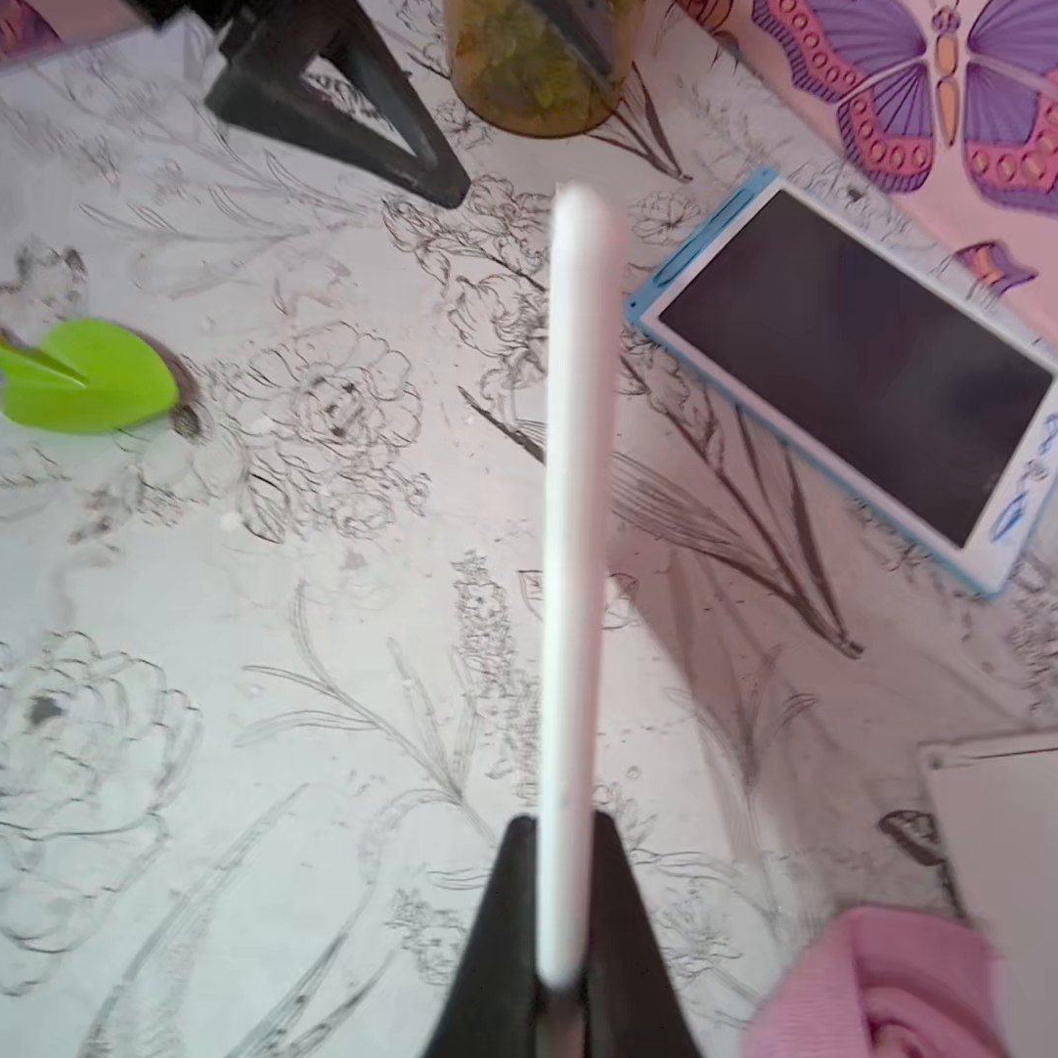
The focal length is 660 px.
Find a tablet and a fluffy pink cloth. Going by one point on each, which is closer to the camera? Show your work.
Tablet: at (936, 415), depth ~ 43.9 cm
Fluffy pink cloth: at (883, 1001), depth ~ 28.7 cm
Compare the depths: 28.7 < 43.9
Closer: fluffy pink cloth
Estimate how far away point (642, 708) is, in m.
0.342
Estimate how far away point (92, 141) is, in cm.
46.2
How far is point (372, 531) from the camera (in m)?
0.366
